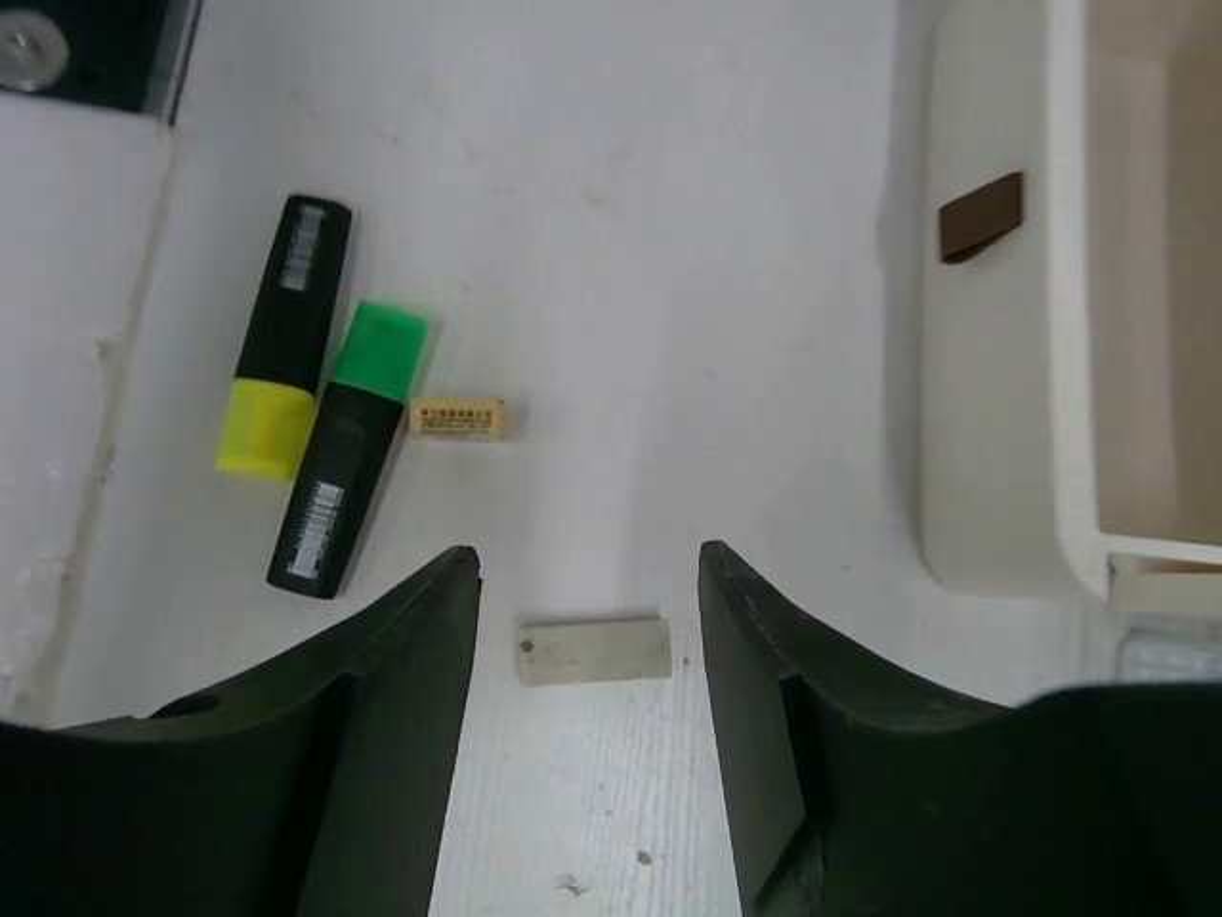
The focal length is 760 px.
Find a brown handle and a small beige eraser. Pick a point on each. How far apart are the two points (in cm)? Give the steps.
Brown handle: pixel (986, 214), depth ≈ 26.5 cm
Small beige eraser: pixel (472, 419), depth ≈ 26.0 cm
Offset in the image plane ≈ 19.4 cm
Depth offset = 26.5 − 26.0 = 0.5 cm
Total distance = √(offset in the image plane² + depth offset²) = √(19.4² + 0.5²) = 19.4 cm
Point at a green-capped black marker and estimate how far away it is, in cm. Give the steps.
Location: (363, 402)
Edge pixels: (299, 594), (394, 309)
Apparent size = √((394 − 299)² + (594 − 309)²) = 300 px
Physical size ≈ 10.4 cm
Depth = focal length × physical size / apparent size = 760 × 10.4 / 300 = 26.3 cm
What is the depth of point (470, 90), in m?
0.301
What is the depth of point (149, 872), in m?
0.050
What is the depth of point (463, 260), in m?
0.290
